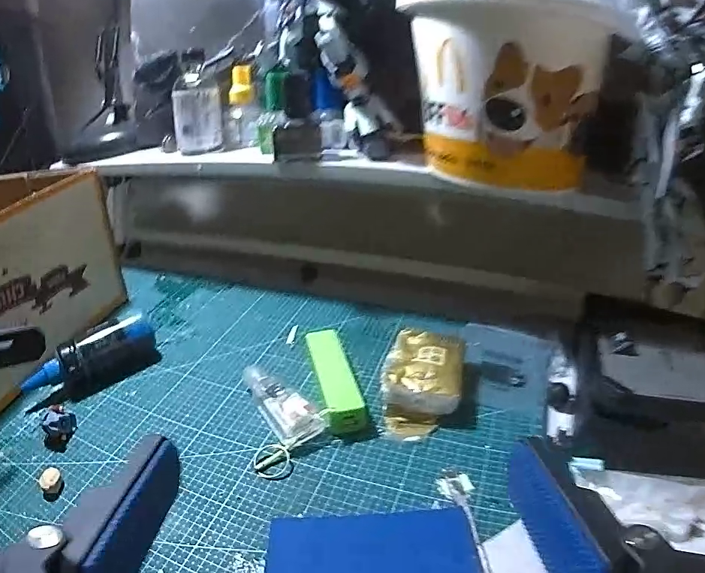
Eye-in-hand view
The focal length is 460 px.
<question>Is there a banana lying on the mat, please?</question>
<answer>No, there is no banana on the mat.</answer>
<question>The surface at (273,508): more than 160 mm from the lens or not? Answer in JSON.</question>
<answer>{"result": true}</answer>
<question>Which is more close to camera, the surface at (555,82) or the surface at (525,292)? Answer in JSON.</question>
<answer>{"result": "surface at (555,82)"}</answer>
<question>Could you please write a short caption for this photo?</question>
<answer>A gripper reaches over a green cutting mat scattered with small items, below a shelf of bottles.</answer>
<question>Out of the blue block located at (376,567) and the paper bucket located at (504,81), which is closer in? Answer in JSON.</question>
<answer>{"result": "blue block"}</answer>
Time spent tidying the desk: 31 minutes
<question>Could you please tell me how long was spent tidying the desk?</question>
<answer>Tidying the desk took 31 minutes.</answer>
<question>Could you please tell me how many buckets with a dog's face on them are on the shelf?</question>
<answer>Just one.</answer>
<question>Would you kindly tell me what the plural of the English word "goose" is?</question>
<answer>The plural of "goose" is "geese".</answer>
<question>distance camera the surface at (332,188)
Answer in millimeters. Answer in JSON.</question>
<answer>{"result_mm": 501}</answer>
